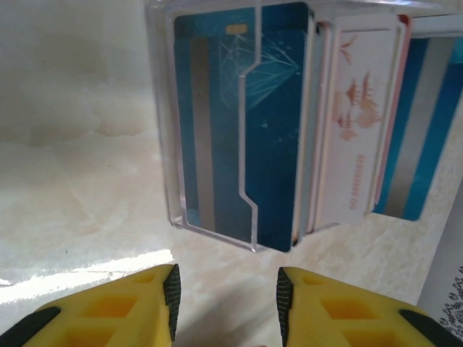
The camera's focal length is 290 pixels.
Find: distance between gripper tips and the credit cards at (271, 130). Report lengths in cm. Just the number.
5.4

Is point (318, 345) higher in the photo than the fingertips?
no

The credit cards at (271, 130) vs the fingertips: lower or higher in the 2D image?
higher

